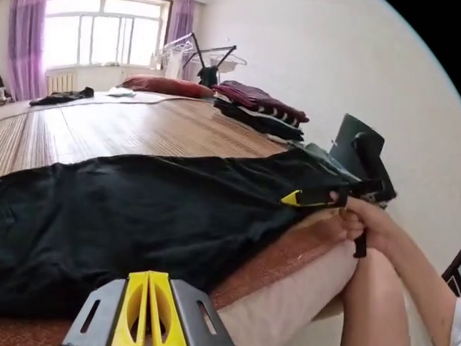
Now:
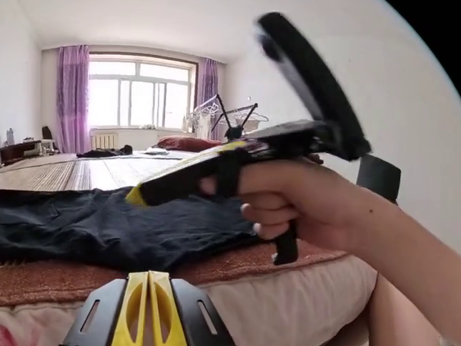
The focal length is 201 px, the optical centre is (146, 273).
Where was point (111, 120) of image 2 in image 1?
[69, 59]
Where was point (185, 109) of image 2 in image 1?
[154, 45]
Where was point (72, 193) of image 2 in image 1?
[27, 174]
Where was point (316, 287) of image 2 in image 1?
[303, 293]
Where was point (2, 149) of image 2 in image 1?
out of view
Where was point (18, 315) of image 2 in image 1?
out of view
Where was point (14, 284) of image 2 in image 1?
out of view
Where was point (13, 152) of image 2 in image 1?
out of view
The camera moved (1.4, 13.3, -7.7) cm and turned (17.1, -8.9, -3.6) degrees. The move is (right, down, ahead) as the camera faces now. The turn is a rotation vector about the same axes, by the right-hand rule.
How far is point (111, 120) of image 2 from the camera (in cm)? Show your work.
Match in image 1: (69, 59)
Lens distortion: too large to triangulate
Depth ~ 465.0 cm
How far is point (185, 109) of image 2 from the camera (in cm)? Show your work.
Match in image 1: (154, 45)
Lens distortion: too large to triangulate
Depth ~ 477.3 cm
